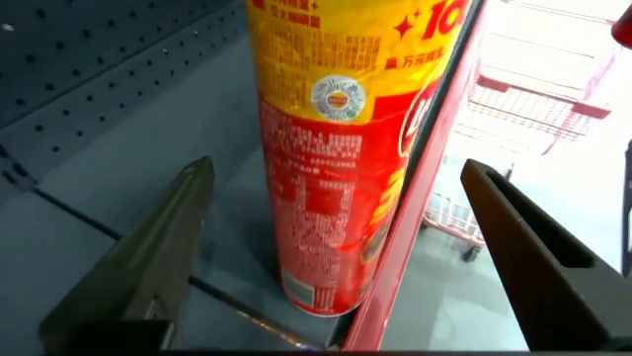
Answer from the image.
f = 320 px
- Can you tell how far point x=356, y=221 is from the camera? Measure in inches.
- ~5.5 in.
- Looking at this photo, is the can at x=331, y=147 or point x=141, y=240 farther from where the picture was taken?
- The can at x=331, y=147.
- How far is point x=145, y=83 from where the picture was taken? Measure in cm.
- ~36.1 cm.
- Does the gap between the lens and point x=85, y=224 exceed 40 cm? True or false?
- False.
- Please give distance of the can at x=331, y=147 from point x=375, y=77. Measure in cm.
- ~2.8 cm.
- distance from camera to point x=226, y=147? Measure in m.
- ~0.327 m.
